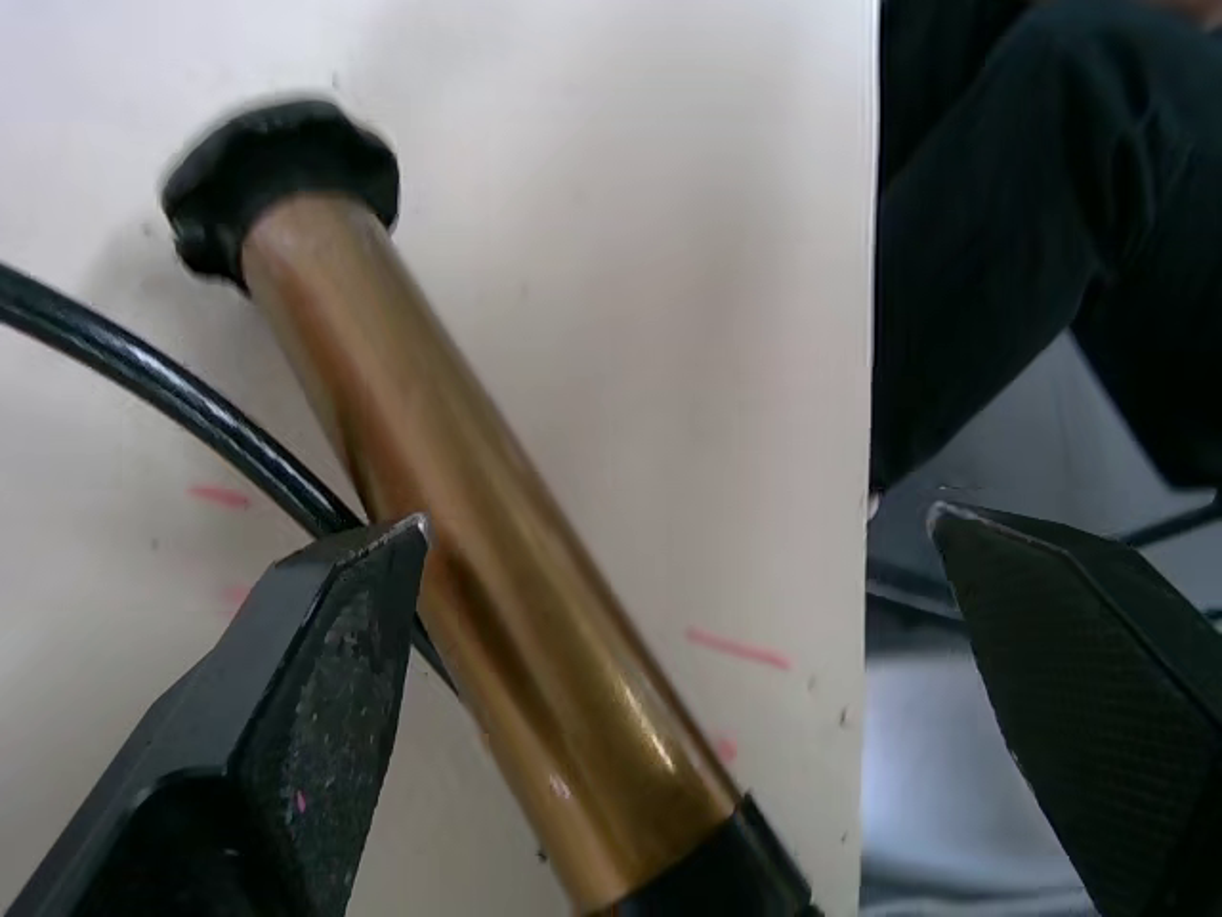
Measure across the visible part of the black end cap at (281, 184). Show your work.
Real size ~ 4.3 cm
Edge pixels: (172, 230), (382, 142)
Size in pixels = sqrt((382 - 172)**2 + (230 - 142)**2) = 228 px
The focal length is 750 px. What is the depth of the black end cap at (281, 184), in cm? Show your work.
Distance from the camera = focal length * real size / size in pixels = 750 * 4.3 / 228 = 14.1 cm
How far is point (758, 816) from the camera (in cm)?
10.0
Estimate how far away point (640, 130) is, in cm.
22.6
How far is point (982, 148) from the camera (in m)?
0.554
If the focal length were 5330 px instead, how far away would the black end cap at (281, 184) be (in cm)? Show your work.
Distance from the camera = focal length * real size / size in pixels = 5330 * 4.3 / 228 = 100.5 cm
